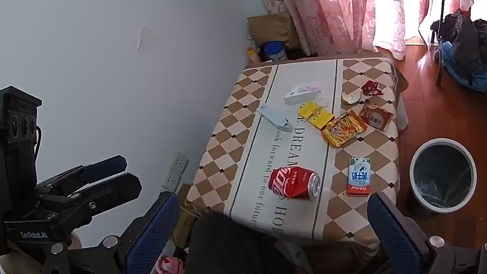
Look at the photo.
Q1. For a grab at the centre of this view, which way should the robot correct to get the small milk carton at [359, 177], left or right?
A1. right

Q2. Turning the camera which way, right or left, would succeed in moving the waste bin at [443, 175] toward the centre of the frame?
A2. right

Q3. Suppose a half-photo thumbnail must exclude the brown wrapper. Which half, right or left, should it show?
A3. left

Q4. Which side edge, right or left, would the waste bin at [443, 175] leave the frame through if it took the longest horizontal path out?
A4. left

